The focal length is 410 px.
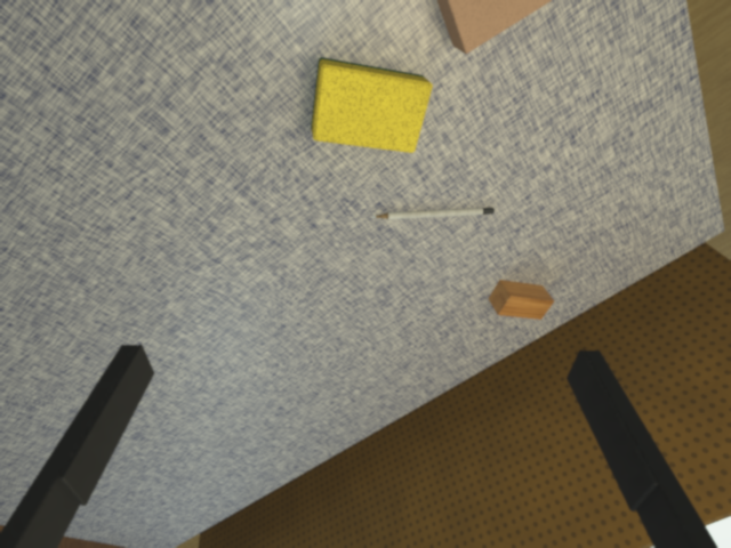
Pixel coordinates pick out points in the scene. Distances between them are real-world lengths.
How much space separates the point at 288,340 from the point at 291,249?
0.447ft

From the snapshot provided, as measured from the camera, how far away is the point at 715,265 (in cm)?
58.7

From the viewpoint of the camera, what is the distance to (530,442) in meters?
0.607

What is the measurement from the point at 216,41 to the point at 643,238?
0.503 metres

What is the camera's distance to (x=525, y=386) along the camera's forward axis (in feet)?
2.159

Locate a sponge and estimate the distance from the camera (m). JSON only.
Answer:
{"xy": [368, 105], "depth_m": 0.321}

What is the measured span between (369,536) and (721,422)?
0.520 m

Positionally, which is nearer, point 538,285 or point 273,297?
point 273,297

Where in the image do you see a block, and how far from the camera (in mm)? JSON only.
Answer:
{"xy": [520, 299], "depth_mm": 486}

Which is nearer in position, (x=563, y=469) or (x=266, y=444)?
(x=563, y=469)

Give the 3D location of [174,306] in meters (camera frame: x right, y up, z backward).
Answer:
(-0.205, -0.035, -0.444)

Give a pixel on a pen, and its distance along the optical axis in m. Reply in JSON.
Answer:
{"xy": [435, 214], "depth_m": 0.419}

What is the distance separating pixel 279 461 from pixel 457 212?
1.668ft

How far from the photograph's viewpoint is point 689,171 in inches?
17.70

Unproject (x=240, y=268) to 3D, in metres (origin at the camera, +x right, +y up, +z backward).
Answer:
(-0.129, 0.005, -0.428)

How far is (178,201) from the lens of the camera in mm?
371

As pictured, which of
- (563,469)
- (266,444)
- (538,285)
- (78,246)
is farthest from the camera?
(266,444)

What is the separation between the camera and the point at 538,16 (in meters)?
0.327

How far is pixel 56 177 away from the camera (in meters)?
0.340

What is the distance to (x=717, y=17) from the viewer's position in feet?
3.791
